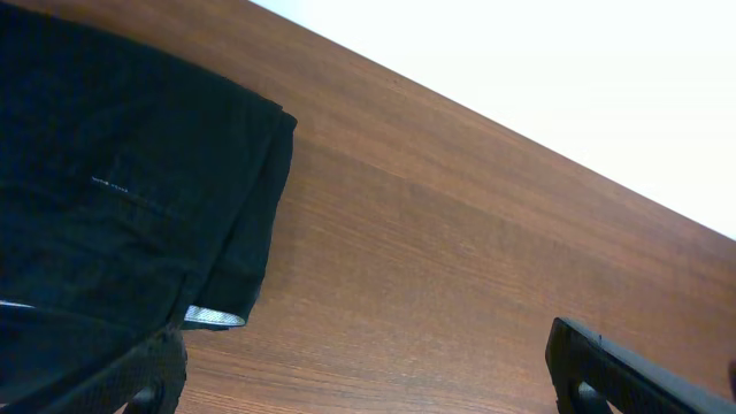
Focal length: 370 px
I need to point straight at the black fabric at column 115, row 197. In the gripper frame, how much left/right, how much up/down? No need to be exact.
left by 20 cm / down by 5 cm
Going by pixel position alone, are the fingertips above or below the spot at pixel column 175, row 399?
above
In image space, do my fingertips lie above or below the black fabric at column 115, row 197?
below
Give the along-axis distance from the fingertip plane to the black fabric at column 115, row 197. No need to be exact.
20 cm
